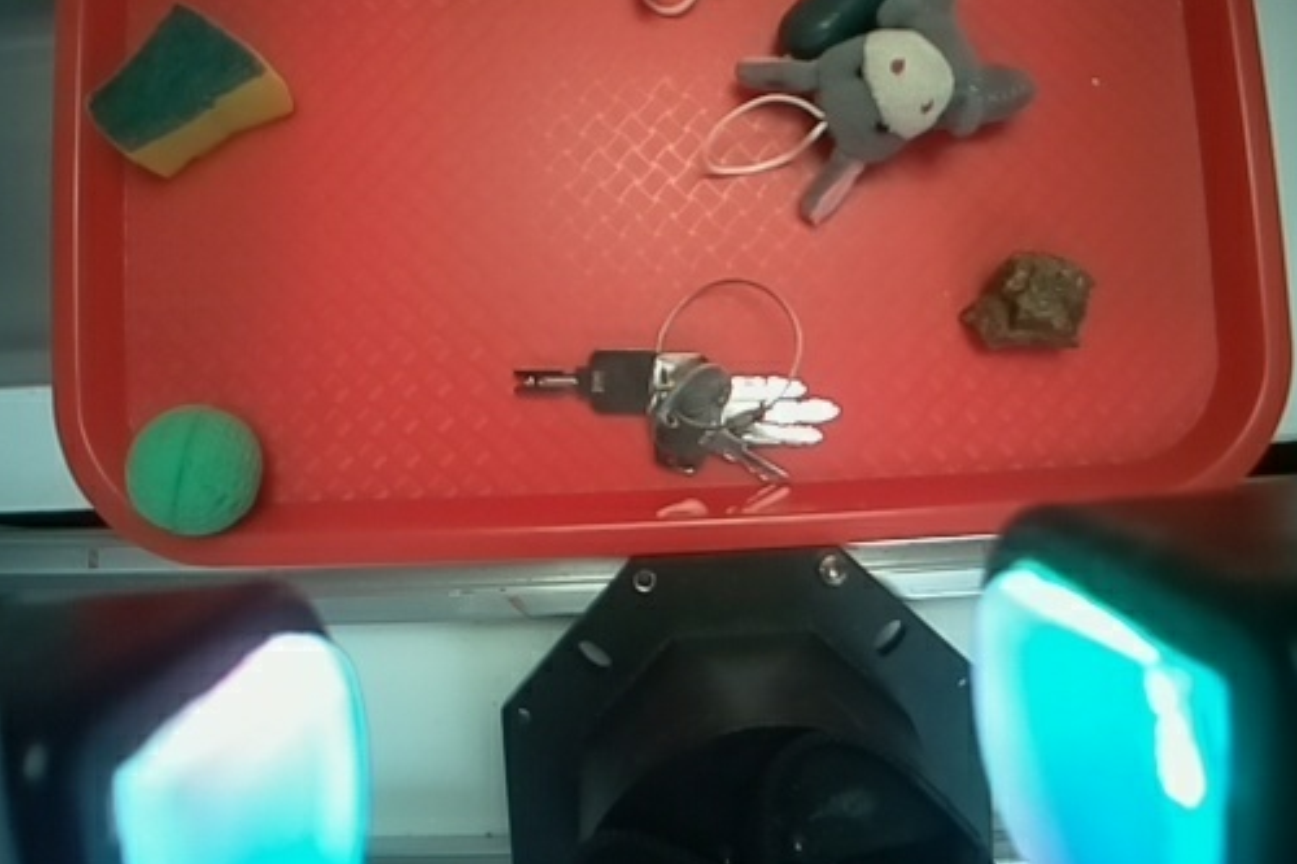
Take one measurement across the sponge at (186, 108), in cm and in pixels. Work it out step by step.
True span ~ 5.4 cm
Edges: (138, 162), (244, 45)
Apparent span = sqrt((244 - 138)**2 + (162 - 45)**2) = 158 px
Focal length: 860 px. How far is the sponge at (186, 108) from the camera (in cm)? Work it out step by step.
Distance from the camera = focal length * true span / apparent span = 860 * 5.4 / 158 = 29.4 cm
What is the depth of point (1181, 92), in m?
0.30
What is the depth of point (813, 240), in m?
0.30
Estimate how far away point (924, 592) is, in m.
0.29
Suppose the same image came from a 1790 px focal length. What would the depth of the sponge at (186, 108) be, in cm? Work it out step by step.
Distance from the camera = focal length * true span / apparent span = 1790 * 5.4 / 158 = 61.2 cm
